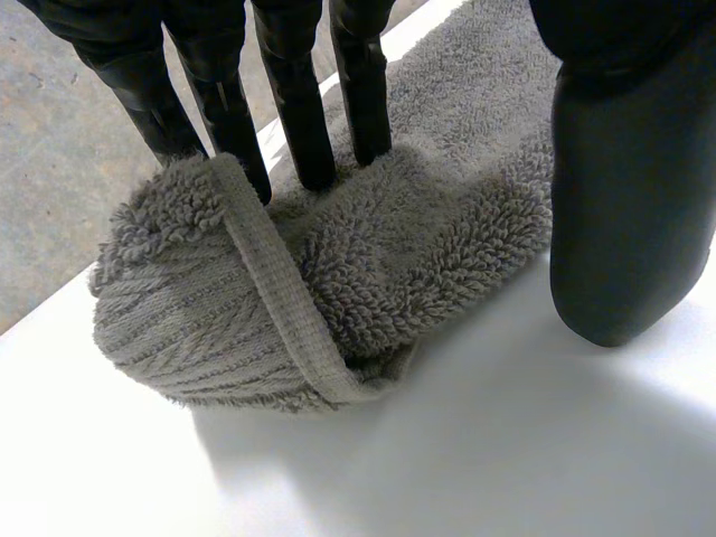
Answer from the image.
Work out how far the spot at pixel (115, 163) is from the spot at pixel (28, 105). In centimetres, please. The distance is about 9.0 cm.
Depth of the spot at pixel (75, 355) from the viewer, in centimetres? The camera is 27.9 cm from the spot at pixel (75, 355).
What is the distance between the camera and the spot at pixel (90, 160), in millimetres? I'd say 470 mm.
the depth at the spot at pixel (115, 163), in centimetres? Roughly 48.2 cm.
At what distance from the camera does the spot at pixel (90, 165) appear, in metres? That's 0.471 m.
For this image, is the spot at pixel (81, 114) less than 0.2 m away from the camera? nope
